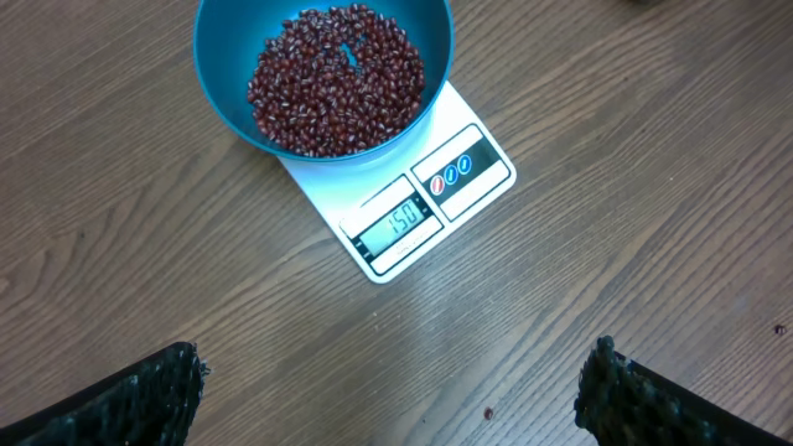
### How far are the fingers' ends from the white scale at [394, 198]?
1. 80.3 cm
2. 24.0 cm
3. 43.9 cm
2

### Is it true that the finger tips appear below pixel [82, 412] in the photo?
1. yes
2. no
2

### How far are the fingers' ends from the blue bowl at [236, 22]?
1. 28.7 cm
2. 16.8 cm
1

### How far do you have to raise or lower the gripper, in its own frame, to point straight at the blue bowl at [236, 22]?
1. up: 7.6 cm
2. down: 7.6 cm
1

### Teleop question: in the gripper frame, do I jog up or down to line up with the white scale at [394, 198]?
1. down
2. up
1

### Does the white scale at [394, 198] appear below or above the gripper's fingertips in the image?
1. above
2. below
1

